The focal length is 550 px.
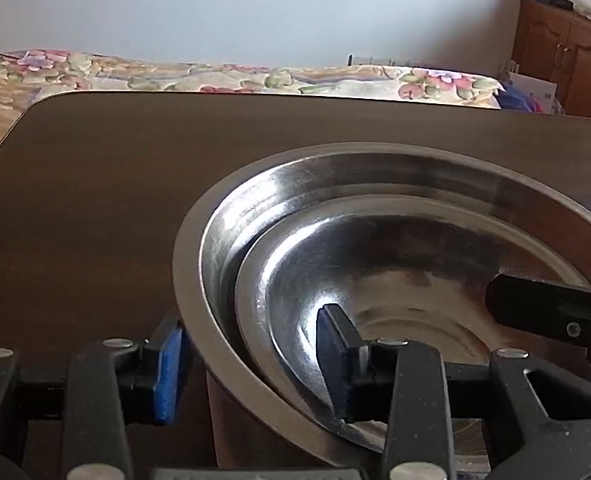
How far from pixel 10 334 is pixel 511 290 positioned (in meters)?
0.219

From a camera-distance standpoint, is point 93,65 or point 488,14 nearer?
point 93,65

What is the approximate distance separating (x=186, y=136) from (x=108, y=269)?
177mm

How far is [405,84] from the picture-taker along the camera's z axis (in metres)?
1.440

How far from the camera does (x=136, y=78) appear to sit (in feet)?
4.282

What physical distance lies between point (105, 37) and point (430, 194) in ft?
6.881

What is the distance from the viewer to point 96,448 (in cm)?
6.7

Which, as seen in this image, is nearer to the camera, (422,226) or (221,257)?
(221,257)

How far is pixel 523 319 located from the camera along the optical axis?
0.186 metres

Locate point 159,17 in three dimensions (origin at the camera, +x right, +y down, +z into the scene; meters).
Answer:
(-0.534, -0.875, 1.988)

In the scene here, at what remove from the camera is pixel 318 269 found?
0.210m

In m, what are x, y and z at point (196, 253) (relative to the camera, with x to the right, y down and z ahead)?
(-0.029, 0.004, 0.161)

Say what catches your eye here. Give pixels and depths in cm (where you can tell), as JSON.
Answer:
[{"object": "dark brown wooden table", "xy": [79, 211], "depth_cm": 32.3}, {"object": "smaller shallow steel bowl", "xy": [299, 270], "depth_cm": 20.2}, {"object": "flowered cover", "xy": [240, 75], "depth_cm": 138.8}, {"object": "large shiny steel bowl", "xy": [215, 270]}]

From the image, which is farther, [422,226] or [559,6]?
[559,6]

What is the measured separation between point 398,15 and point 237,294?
7.270 feet

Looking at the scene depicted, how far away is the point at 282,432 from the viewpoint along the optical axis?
112 mm

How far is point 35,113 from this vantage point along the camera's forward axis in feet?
1.459

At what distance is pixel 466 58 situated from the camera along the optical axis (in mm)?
2265
